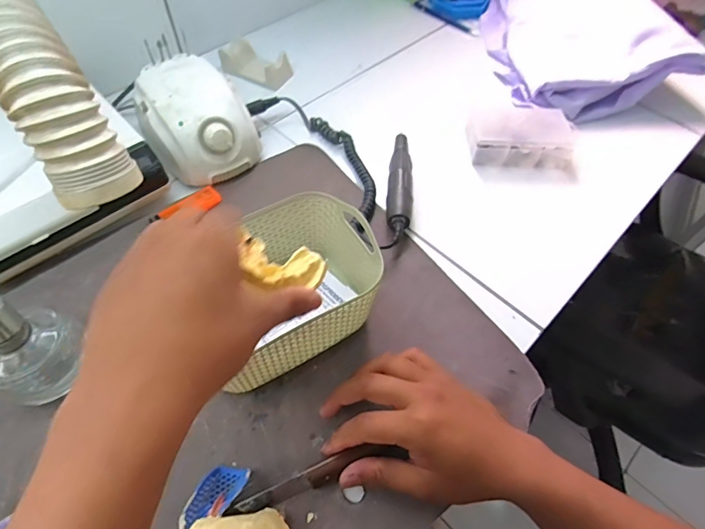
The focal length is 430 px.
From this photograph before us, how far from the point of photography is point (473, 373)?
38.3 cm

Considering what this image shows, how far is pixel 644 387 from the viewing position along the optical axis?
0.61 meters

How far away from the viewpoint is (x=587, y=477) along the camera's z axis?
328 mm

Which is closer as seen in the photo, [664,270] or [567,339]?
[567,339]

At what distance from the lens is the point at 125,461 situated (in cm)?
16.8

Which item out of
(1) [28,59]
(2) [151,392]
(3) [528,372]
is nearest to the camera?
(2) [151,392]

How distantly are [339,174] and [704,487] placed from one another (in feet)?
4.90

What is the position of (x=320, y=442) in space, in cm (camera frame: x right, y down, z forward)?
(-2.6, 14.2, 34.6)

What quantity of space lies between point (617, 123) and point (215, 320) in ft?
2.02

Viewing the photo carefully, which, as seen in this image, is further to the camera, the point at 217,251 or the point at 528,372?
the point at 528,372

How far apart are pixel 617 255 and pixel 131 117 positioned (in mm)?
955

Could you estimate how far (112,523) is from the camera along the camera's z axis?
16.0cm

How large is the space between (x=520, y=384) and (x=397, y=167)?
260 millimetres

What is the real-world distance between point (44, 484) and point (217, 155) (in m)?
0.37

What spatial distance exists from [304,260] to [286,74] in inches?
15.99

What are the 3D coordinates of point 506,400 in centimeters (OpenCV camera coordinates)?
(13.2, 11.6, 37.1)

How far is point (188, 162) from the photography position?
1.525ft

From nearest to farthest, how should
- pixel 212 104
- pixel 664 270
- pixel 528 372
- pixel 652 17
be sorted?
pixel 528 372 < pixel 212 104 < pixel 652 17 < pixel 664 270

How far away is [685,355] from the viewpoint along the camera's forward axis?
0.84 m

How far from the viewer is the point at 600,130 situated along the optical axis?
0.58m

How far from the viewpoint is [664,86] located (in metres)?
0.59

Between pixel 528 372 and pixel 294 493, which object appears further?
pixel 528 372

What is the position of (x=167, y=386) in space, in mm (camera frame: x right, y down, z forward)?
(-81, 53, 189)
